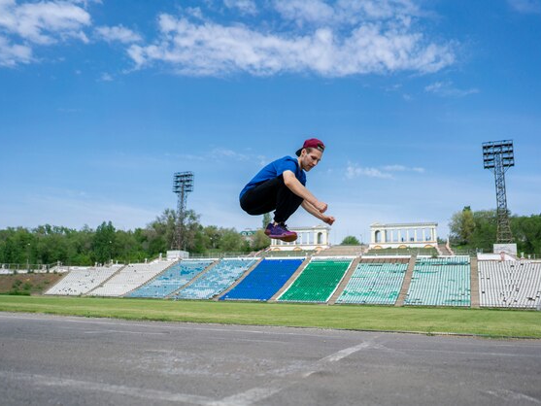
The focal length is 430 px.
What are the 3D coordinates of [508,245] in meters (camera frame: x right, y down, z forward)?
(33.01, 5.87, 59.33)

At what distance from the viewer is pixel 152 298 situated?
58.4 meters

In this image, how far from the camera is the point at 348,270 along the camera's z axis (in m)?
60.6

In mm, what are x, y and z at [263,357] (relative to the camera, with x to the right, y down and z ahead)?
(-129, 2977, 8316)

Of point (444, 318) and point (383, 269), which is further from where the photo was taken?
point (383, 269)

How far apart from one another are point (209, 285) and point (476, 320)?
42821mm

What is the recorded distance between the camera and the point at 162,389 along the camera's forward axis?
5.84m

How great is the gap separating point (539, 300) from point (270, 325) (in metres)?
37.3

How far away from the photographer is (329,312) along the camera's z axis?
32192mm

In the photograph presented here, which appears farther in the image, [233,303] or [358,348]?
[233,303]

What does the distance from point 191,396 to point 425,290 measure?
160ft

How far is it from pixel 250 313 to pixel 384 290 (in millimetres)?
27145

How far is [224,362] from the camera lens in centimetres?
776

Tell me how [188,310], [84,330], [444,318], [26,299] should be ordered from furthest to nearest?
[26,299]
[188,310]
[444,318]
[84,330]

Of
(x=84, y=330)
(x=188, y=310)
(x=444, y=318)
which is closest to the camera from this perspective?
(x=84, y=330)

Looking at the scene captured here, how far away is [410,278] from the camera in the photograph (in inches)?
2147

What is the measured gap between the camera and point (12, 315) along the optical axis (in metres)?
21.8

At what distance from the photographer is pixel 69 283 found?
72039 millimetres

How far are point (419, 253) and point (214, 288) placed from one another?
99.4 ft

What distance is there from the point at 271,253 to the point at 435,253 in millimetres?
28185

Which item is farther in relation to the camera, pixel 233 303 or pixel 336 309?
pixel 233 303

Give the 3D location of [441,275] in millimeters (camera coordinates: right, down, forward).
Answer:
(21467, 9097, 53892)

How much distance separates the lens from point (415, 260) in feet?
198
